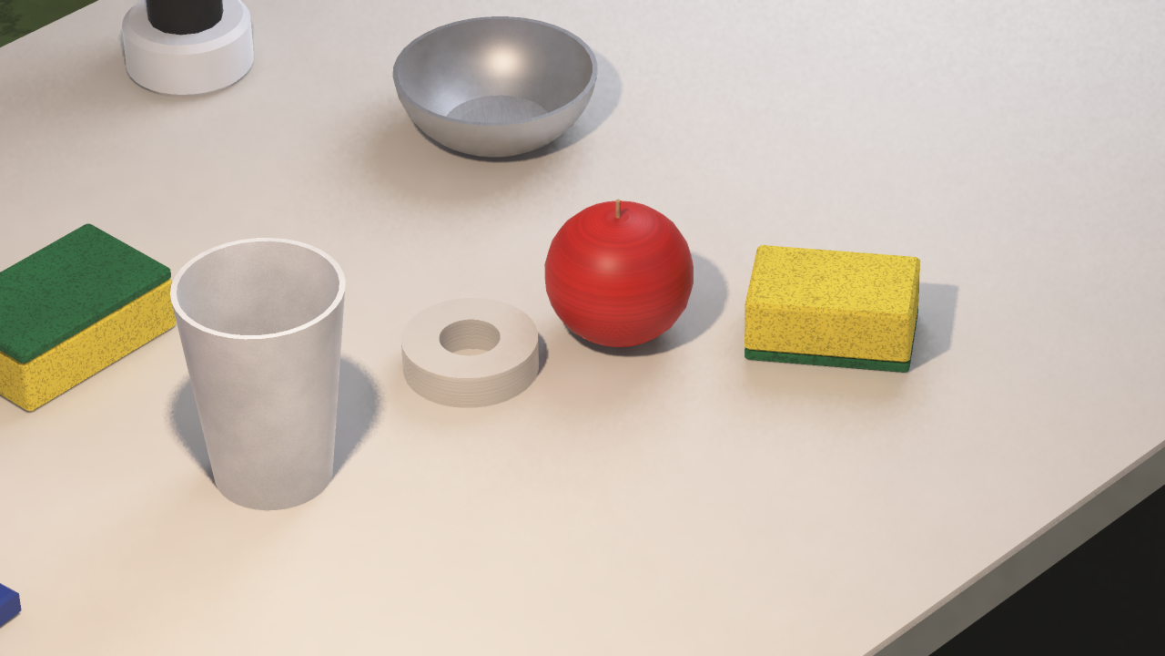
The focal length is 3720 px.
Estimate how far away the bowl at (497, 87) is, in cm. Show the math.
Real size ≈ 11.5 cm
Edge pixels: (395, 87), (593, 87)
Size in pixels = 593 - 395 = 198 px
Depth = focal length · real size / size in pixels = 3720 · 11.5 / 198 = 216.1 cm
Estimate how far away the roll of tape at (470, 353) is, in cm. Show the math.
Real size ≈ 7.0 cm
Edge pixels: (402, 353), (538, 353)
Size in pixels = 538 - 402 = 136 px
Depth = focal length · real size / size in pixels = 3720 · 7.0 / 136 = 191.5 cm
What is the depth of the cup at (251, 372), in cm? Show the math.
Real size ≈ 13.4 cm
Edge pixels: (243, 506), (261, 237)
Size in pixels = √((261 - 243)² + (506 - 237)²) = 270 px
Depth = focal length · real size / size in pixels = 3720 · 13.4 / 270 = 184.6 cm
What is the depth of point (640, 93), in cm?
215.9
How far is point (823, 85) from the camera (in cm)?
216.3
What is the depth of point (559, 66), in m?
2.143
